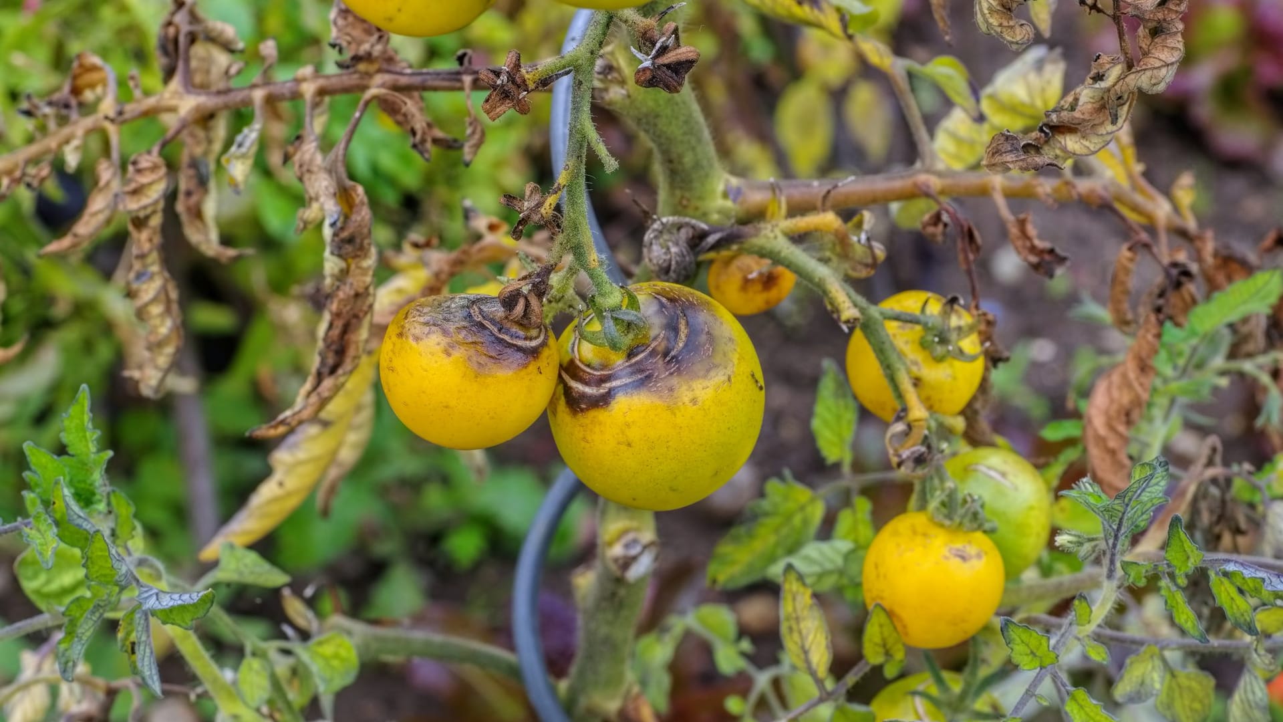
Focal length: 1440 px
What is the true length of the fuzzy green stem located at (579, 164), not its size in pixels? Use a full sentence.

The longest visible dimension of the fuzzy green stem located at (579, 164) is 6.3 centimetres.

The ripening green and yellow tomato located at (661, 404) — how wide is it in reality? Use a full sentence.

A gripper closing on the ripening green and yellow tomato located at (661, 404) needs an opening of about 4.9 centimetres.

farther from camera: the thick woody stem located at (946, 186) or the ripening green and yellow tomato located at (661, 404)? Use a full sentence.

Of the pair the thick woody stem located at (946, 186) and the ripening green and yellow tomato located at (661, 404), the one farther out is the thick woody stem.

